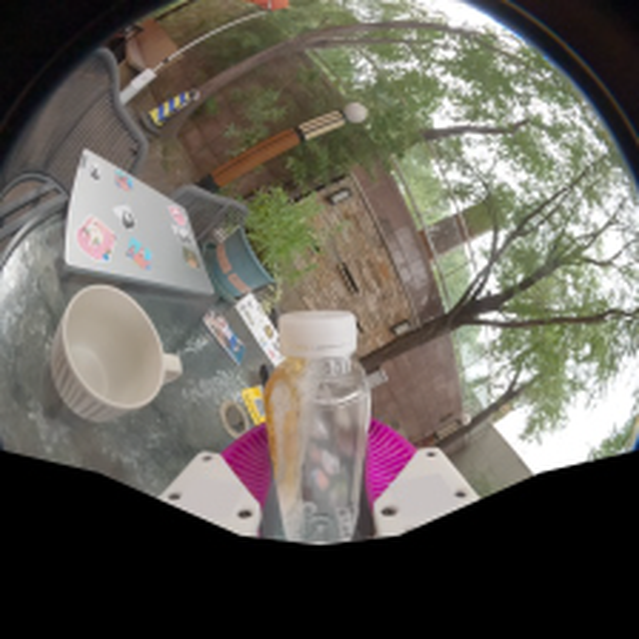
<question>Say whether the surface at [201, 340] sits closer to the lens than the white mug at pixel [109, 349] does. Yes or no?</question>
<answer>no</answer>
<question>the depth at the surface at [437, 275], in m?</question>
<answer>roughly 3.712 m</answer>
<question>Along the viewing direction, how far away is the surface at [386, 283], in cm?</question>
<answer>roughly 365.6 cm</answer>
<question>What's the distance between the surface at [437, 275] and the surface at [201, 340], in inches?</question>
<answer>roughly 157.7 in</answer>
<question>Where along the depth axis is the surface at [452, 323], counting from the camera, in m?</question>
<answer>roughly 3.708 m</answer>
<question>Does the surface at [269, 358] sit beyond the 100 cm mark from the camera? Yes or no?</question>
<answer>no</answer>
